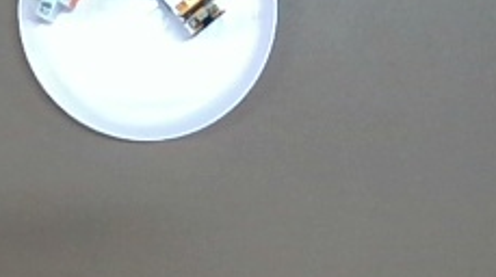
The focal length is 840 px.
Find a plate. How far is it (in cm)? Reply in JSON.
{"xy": [118, 63], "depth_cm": 61.6}
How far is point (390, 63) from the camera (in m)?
0.616
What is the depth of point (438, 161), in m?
0.623
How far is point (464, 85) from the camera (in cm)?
61.6
